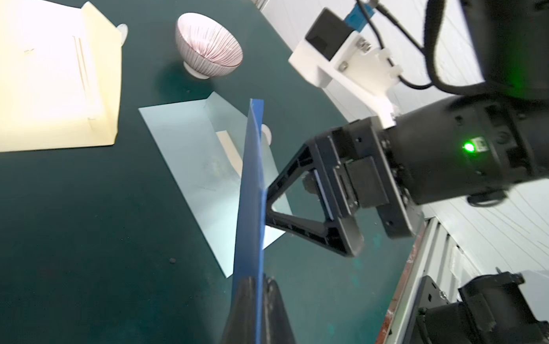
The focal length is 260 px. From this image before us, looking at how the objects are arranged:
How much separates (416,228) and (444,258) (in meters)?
0.518

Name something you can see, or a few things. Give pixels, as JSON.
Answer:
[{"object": "sheet", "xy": [252, 181]}]

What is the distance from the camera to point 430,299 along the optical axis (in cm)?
46.4

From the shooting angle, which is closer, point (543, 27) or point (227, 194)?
point (543, 27)

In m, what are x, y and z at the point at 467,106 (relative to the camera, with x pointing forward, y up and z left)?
(0.144, 0.033, -0.102)

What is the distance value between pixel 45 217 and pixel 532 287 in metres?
0.507

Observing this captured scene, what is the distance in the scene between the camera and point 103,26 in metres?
0.301

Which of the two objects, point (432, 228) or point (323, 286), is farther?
point (432, 228)

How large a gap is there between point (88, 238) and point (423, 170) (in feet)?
0.856

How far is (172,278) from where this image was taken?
0.252 metres

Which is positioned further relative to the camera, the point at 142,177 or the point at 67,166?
the point at 142,177

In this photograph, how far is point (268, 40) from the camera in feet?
2.116

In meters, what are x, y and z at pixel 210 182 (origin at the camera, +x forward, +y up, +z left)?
(0.328, -0.010, 0.081)

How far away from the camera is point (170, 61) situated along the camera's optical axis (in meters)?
0.395

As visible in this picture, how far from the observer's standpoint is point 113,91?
279mm

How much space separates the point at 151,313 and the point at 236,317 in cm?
19.2

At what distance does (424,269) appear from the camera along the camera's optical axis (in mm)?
513

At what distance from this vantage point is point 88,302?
0.208 m
